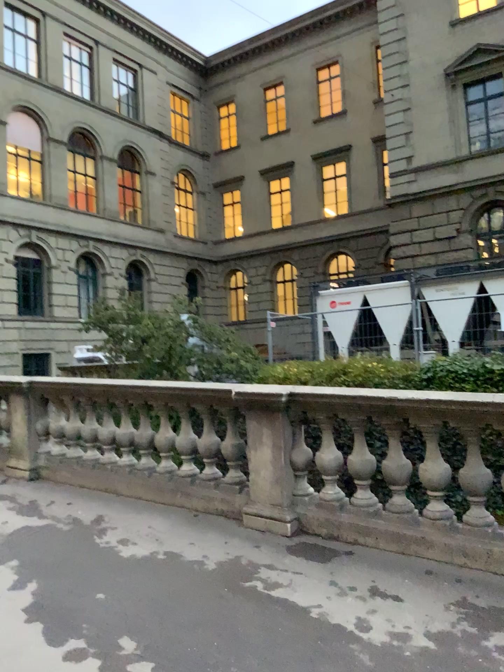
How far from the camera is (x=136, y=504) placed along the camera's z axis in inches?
194

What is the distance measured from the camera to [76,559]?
3762 mm

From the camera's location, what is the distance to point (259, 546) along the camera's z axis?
387 centimetres

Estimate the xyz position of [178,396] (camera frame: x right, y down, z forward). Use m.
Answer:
(-0.62, 0.58, 4.82)

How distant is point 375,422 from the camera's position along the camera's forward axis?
151 inches

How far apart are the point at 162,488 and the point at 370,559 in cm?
205

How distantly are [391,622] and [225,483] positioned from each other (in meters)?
2.12

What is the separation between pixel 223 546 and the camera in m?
3.90

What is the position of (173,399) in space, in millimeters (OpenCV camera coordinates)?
(-675, 612, 4867)

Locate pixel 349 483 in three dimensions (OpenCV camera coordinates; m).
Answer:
(0.70, 1.10, 4.00)

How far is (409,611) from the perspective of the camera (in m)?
2.94

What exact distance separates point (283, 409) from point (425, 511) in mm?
1206

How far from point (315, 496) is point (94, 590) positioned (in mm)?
1631

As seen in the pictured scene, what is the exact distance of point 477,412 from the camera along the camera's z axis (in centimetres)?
344

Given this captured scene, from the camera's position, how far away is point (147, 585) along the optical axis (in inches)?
132

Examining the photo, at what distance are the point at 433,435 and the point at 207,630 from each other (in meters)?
1.80

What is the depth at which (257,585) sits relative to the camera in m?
3.29
